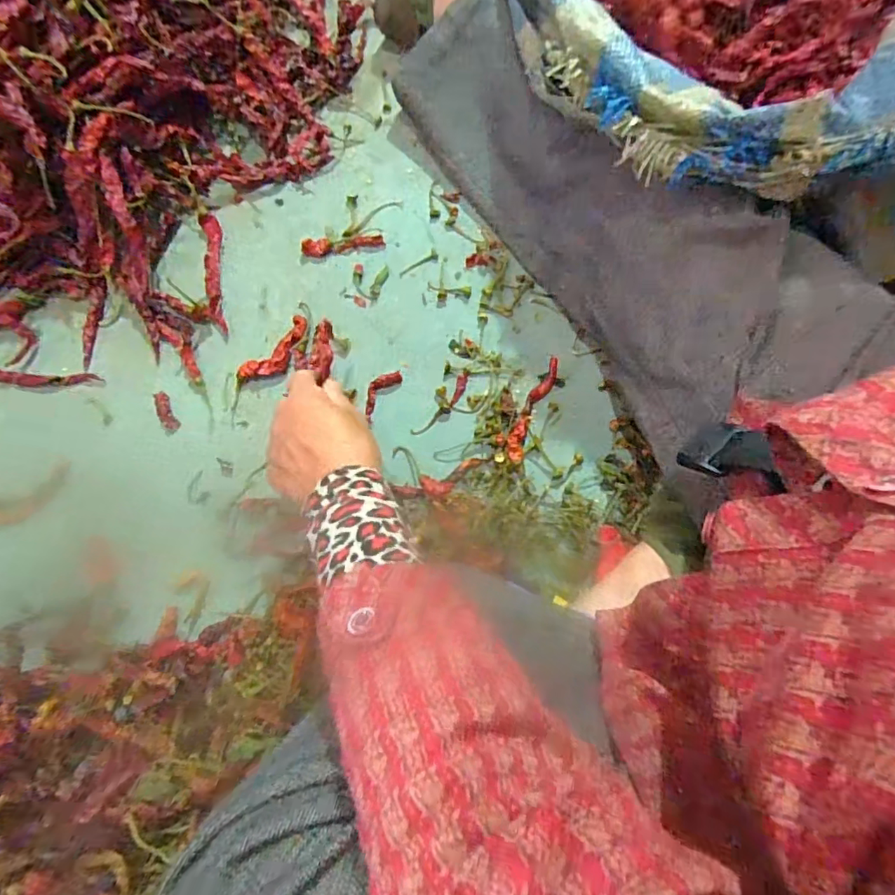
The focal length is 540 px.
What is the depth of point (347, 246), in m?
0.513
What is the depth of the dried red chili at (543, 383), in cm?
48.3
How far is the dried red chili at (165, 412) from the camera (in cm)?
47.2
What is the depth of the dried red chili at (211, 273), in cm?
50.9
